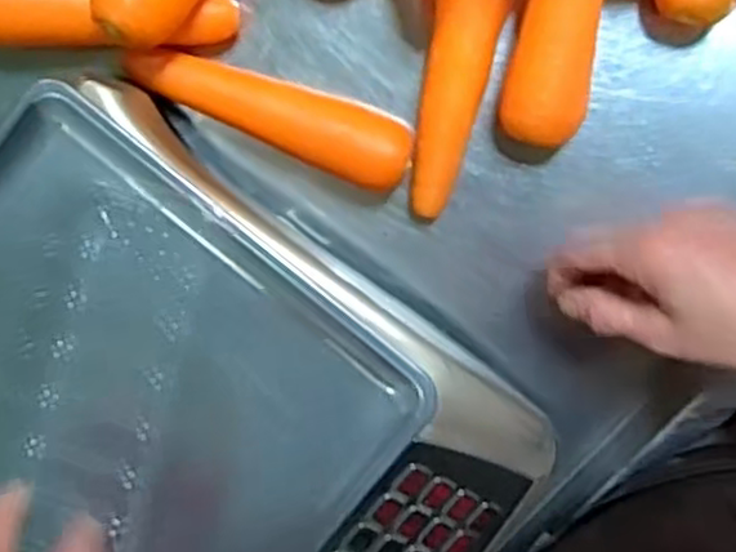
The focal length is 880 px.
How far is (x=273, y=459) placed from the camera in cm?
43.9

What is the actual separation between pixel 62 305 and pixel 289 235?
0.119 metres

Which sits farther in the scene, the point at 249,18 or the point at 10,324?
the point at 249,18

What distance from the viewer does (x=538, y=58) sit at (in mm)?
455

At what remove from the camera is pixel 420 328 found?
0.458 m

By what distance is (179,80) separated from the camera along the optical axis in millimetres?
487

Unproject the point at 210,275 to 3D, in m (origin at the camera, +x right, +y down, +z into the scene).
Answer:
(-0.074, -0.001, 0.420)

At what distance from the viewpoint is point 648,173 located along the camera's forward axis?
0.502 meters

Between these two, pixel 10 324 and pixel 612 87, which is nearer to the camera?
pixel 10 324

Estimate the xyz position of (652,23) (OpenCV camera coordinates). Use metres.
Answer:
(0.162, -0.144, 0.489)

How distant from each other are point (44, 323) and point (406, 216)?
0.686 feet

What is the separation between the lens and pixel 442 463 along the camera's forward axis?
472mm

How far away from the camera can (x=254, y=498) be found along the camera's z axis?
0.444m

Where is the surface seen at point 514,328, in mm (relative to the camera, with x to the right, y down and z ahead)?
(89, 31, 539)

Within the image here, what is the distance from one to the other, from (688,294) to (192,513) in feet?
0.856

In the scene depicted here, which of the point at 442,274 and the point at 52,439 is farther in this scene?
the point at 442,274

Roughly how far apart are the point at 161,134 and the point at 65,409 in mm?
148

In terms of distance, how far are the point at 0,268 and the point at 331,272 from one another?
0.161 meters

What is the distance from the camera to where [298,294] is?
428 millimetres

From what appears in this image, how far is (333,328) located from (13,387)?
15.8 centimetres

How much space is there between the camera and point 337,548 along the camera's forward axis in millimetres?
474
